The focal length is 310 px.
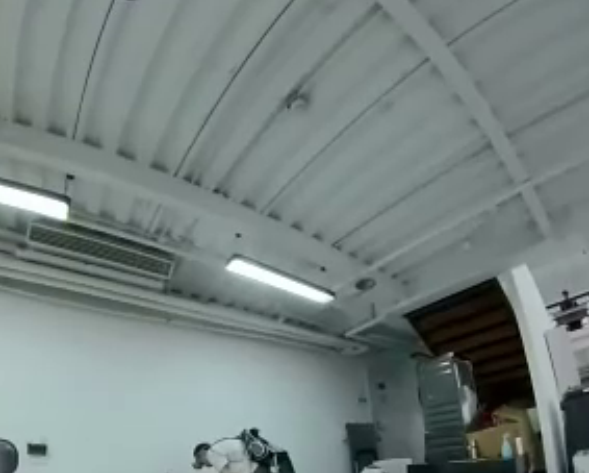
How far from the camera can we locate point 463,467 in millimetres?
2013

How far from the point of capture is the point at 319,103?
6.587 ft

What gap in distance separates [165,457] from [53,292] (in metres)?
2.055

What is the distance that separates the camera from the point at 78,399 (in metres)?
2.382

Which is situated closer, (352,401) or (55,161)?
(55,161)

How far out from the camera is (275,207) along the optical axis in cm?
273.2

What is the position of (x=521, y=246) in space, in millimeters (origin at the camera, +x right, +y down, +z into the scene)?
(2303, -32, 2891)

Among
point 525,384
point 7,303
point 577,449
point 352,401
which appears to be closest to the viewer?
point 577,449

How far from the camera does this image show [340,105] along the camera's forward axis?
2.024 m

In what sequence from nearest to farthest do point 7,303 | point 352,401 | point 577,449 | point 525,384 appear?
point 577,449 < point 7,303 < point 525,384 < point 352,401

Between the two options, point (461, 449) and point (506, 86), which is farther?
point (461, 449)

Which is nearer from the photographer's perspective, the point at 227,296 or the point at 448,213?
the point at 448,213

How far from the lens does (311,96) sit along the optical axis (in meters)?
1.974

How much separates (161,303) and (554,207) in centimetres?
407.8

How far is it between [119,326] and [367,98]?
10.210 ft

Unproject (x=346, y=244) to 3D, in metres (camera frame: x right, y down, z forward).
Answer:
(0.517, 0.072, 3.181)

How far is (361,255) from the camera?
132.04 inches

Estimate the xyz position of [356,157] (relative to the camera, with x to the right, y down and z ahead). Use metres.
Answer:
(0.443, -0.582, 2.353)

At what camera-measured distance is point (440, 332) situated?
4167 mm

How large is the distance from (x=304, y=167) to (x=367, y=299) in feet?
7.748

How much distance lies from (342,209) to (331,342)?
2391mm

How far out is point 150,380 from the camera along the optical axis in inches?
115.39

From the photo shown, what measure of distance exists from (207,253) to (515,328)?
3.956 m
